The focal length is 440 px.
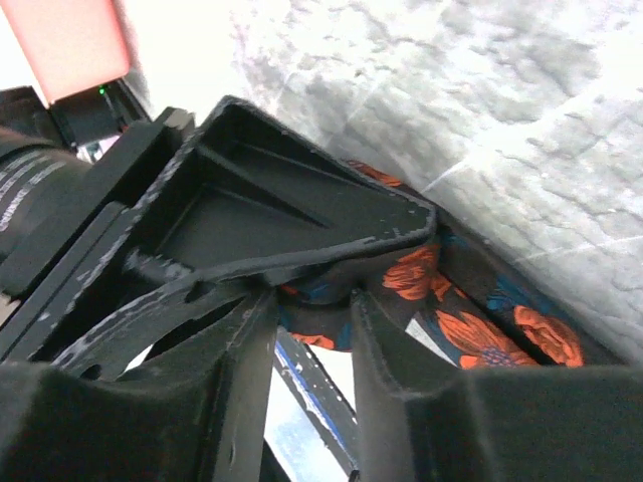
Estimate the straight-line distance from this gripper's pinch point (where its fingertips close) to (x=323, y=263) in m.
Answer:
0.024

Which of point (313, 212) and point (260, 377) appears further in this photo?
point (313, 212)

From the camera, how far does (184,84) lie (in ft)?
1.056

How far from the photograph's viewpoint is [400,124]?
150mm

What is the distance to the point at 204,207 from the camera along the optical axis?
0.453 feet

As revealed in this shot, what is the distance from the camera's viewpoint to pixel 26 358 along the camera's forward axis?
9.5cm

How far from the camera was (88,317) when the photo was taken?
4.27 inches

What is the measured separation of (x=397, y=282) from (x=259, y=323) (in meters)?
0.055

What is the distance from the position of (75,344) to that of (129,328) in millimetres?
12

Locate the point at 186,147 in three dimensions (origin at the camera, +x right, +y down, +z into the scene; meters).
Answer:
(-0.040, -0.028, 0.129)

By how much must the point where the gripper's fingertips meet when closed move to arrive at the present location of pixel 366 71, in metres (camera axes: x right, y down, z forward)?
(0.019, -0.077, 0.003)

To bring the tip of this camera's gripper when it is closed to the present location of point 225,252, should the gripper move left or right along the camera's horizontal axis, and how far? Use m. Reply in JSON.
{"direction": "left", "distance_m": 0.025}

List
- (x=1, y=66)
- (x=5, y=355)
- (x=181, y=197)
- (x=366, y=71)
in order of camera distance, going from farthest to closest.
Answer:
(x=1, y=66), (x=366, y=71), (x=181, y=197), (x=5, y=355)

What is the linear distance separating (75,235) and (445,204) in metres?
0.114

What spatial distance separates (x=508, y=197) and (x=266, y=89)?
0.458 ft

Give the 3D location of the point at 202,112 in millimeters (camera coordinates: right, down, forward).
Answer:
(-86, -92, 315)

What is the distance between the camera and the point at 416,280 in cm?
14.9

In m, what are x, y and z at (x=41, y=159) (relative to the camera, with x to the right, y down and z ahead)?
(-0.092, -0.027, 0.144)

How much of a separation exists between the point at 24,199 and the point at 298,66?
11.4 centimetres

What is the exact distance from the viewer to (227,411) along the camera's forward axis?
0.236ft

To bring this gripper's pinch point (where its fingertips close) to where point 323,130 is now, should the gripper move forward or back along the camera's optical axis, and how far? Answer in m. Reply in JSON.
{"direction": "forward", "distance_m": 0.043}

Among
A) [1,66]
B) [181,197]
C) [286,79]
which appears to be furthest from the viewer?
[1,66]

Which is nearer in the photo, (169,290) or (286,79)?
(169,290)

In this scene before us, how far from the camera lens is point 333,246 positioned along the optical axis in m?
0.133

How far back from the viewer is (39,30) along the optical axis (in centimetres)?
35.2

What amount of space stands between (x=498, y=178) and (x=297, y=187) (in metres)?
0.063

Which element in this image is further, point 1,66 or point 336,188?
point 1,66
